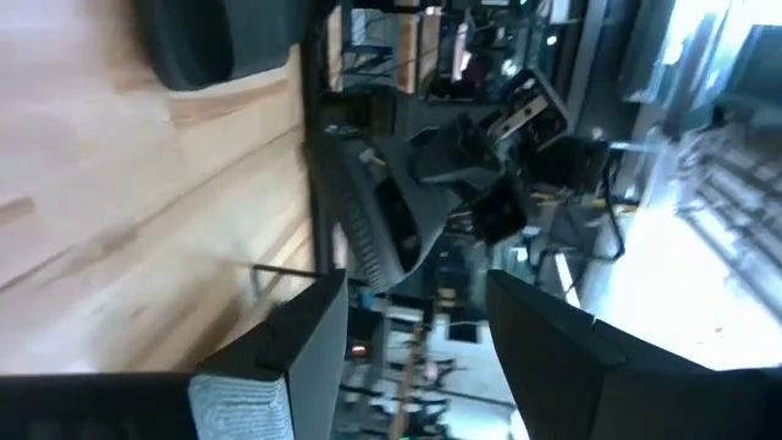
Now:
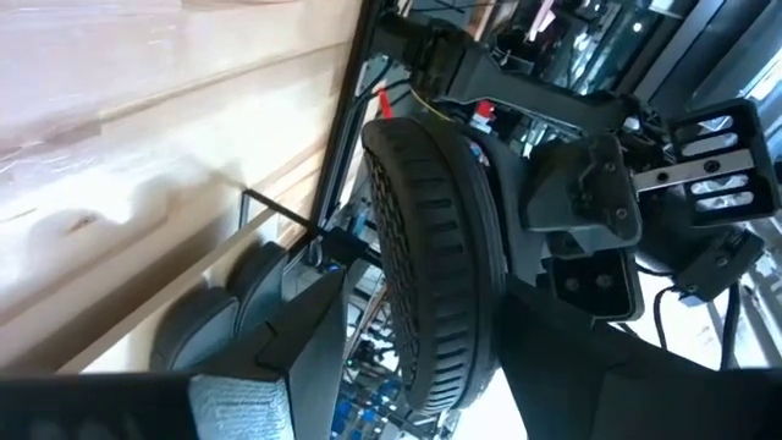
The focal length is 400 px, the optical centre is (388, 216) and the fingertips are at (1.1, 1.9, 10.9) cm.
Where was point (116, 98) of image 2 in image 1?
[146, 206]
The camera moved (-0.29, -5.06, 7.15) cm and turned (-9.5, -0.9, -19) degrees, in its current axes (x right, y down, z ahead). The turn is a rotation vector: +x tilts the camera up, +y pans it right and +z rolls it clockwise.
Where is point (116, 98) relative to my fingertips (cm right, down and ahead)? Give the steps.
Match in image 1: (146, 206)
Lens distortion: small
With the camera's turn undone = (146, 206) rotated by (9.5, 0.9, 19) degrees = (174, 60)
Parallax in x = 174 - 116 = 58 px
Pixels from centre = 174 - 388 = -214 px
Depth = (focal length * move right - pixels from centre * move ahead) / parallax = (400 * (-0.29) - (-214) * 7.15) / 58 = (-116 - (-1530.1)) / 58 = 1414.1 / 58 = 24.4 cm
Right of the camera ~ -16.9 cm
Down from the camera ~ -7.3 cm
Offset = (right, down, depth) - fingertips = (-16.9, -7.3, 24.4) - (1.1, 1.9, 10.9) = (-18.0, -9.2, 13.5) cm
Between the fingers? no
